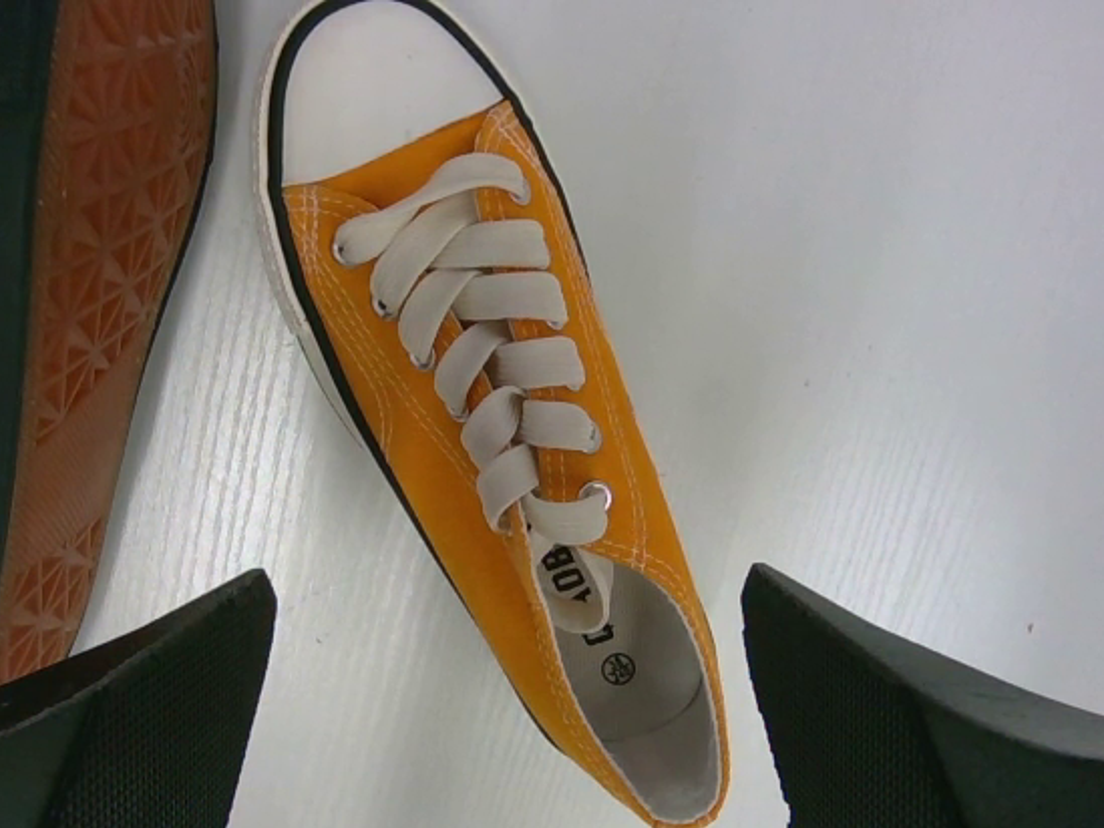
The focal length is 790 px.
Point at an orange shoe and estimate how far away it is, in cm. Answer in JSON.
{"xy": [425, 260], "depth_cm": 20.1}
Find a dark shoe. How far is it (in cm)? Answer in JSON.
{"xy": [63, 149], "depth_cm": 15.6}
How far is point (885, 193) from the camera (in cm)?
26.6
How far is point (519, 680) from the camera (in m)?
0.238
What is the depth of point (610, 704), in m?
0.262
